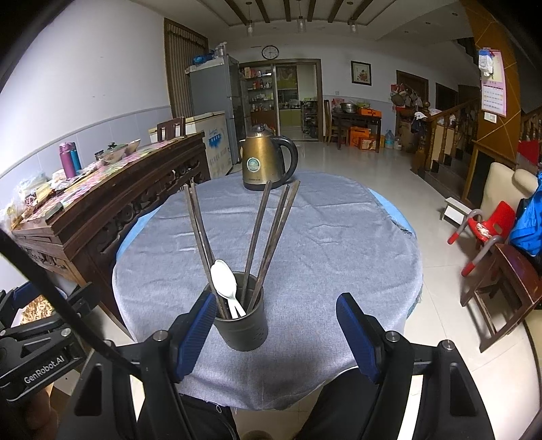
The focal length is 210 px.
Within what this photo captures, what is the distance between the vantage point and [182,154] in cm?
88.0

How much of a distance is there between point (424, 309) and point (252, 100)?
4.990m

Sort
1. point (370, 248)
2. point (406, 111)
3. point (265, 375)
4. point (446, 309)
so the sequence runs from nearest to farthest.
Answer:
1. point (265, 375)
2. point (370, 248)
3. point (446, 309)
4. point (406, 111)

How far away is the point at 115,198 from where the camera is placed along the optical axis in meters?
0.505

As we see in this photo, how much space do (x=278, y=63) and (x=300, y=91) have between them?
91.9 centimetres

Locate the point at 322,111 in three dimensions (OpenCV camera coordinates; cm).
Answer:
(108.0, -289.9, 400.6)

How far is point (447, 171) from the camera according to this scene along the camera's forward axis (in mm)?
2055

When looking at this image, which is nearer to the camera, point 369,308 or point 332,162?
point 369,308

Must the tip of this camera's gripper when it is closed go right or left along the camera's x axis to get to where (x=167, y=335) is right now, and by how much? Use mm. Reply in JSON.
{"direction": "left", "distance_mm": 48}

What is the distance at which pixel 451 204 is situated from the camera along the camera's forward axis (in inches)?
56.48

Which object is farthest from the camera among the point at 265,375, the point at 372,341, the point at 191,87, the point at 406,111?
the point at 406,111

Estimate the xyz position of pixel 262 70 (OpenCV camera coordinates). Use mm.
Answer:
(-288, -3907, 3651)

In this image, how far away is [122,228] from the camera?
0.555 m

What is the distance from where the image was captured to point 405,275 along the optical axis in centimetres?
37.2

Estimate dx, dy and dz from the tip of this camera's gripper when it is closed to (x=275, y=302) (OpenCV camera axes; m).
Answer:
(0.000, 0.076, 0.227)

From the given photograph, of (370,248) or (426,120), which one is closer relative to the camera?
(370,248)

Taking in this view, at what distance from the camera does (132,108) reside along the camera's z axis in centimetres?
141.4

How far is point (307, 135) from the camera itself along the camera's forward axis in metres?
4.616

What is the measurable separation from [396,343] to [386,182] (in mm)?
2731

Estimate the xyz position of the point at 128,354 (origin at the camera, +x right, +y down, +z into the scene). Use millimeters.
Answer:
(-65, 52, 65)

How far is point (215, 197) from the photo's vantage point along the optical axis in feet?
2.384

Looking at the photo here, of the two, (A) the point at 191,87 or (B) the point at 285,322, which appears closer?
(B) the point at 285,322

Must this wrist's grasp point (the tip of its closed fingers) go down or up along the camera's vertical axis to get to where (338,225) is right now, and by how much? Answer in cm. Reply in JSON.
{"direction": "up", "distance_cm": 7.0}

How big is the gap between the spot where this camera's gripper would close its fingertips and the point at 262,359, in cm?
20.3

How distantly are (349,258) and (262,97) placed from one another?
4924 mm

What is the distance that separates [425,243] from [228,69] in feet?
10.630

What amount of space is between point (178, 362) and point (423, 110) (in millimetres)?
3649
